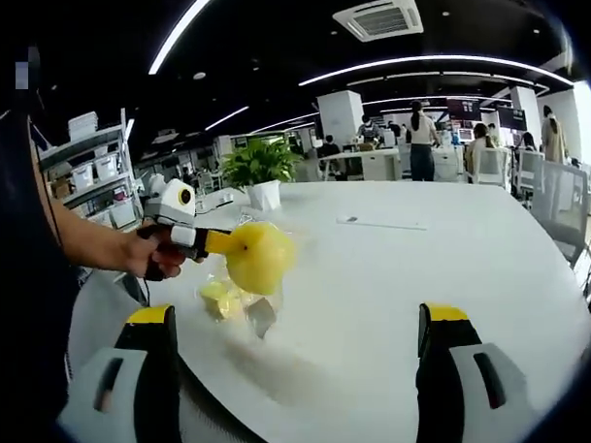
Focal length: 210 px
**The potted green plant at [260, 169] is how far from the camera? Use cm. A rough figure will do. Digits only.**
86

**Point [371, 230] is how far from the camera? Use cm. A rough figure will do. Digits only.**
57

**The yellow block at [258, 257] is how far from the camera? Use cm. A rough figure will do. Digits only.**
21

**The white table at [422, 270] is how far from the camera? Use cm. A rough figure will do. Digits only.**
34

